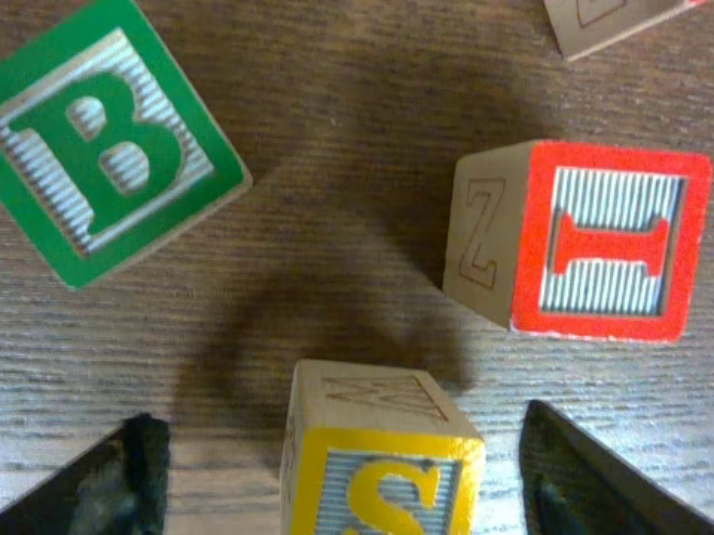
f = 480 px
Between the spot at pixel (594, 492) and the spot at pixel (363, 33), which is nearer the lens? Answer: The spot at pixel (594, 492)
The spot at pixel (409, 115) — depth? Answer: 0.100 metres
Quick one: depth of the spot at pixel (362, 42)? Answer: 0.096 metres
At what distance from the camera does the spot at pixel (183, 238) appear? Answer: 0.096 metres
So is the spot at pixel (396, 413) further from the camera than 0.042 metres, would you say? (yes/no) Answer: Yes
